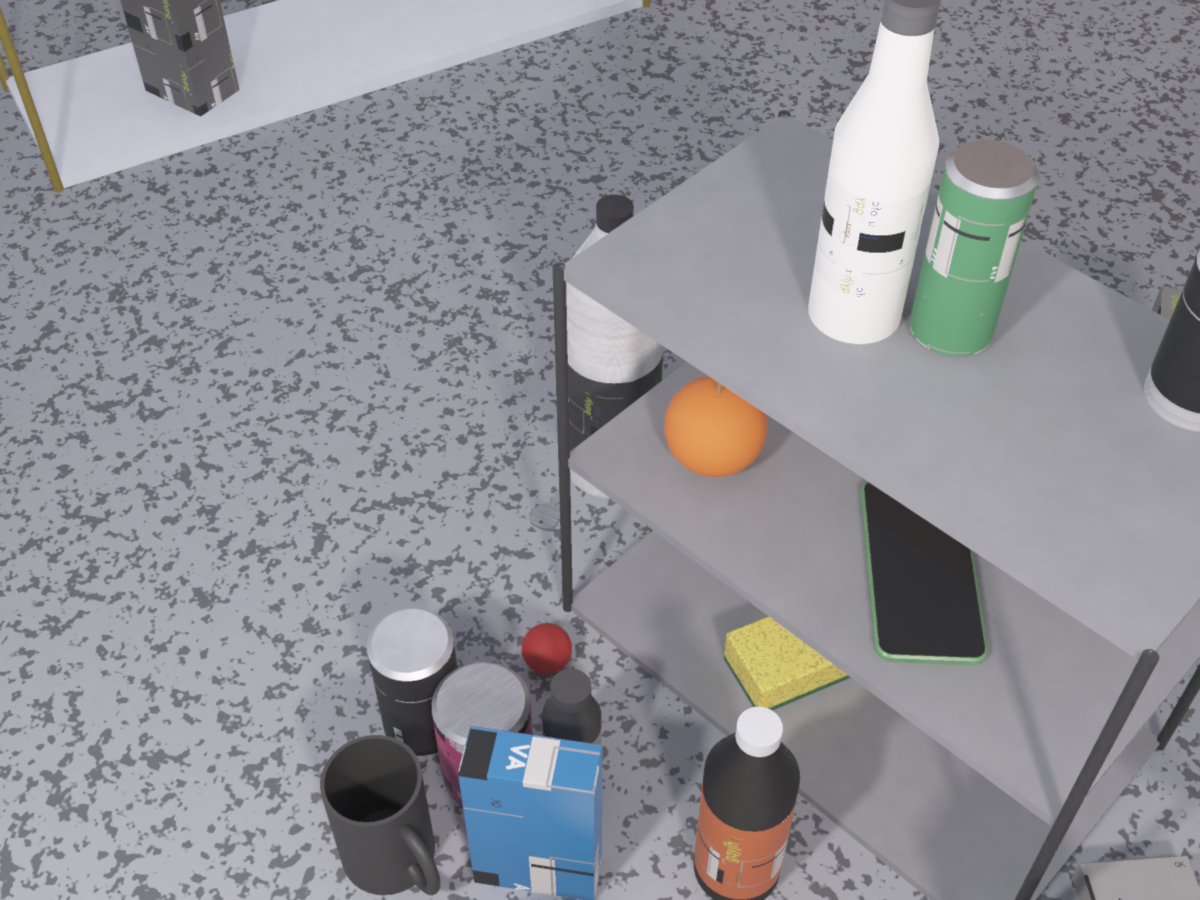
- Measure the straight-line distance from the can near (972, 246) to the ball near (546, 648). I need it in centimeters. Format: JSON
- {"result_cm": 52.1}
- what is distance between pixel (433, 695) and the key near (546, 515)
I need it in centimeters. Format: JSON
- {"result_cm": 28.5}
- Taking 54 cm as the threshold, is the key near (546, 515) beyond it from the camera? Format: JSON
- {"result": true}
